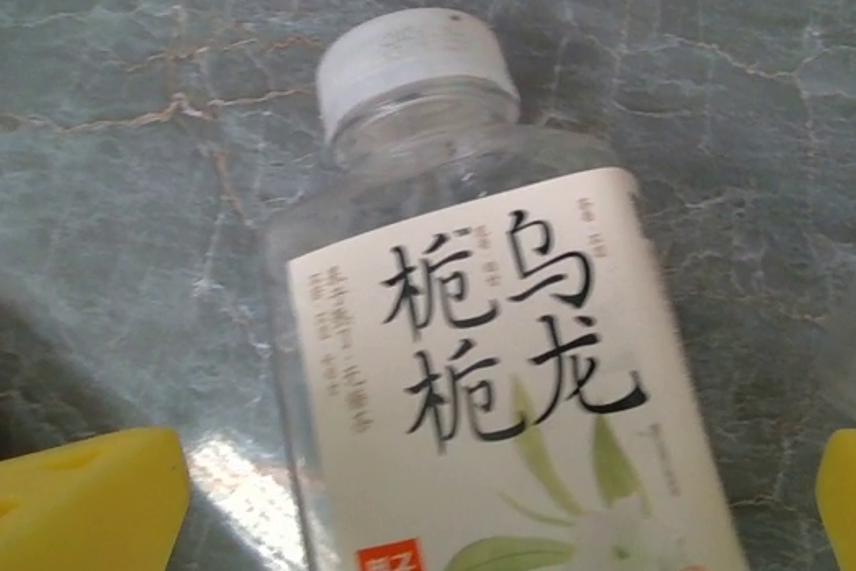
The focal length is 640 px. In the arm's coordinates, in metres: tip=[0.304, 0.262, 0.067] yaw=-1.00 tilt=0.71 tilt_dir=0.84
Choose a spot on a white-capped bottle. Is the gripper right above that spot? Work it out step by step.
White-capped bottle: pixel (496, 436)
Spot straight below the gripper: (505, 458)
Gap right in the picture: about -0.001 m
Gap up in the picture: about 0.003 m
Picture right, in the arm's axes = (cos(yaw), sin(yaw)) = (cos(-1.00), sin(-1.00)) = (0.540, -0.841)
Picture up, in the arm's axes = (-sin(yaw), cos(yaw)) = (0.841, 0.540)
Move = gap right * picture right + gap up * picture up = -0.001 * (0.540, -0.841) + 0.003 * (0.841, 0.540) = (0.002, 0.002) m
New position = tip + move = (0.304, 0.262) + (0.002, 0.002) = (0.306, 0.264) m
Distance to move = sqrt(0.002^2 + 0.002^2) = 0.003 m
Lined up (within 0.02 m)? 0.003 < 0.02, so yes
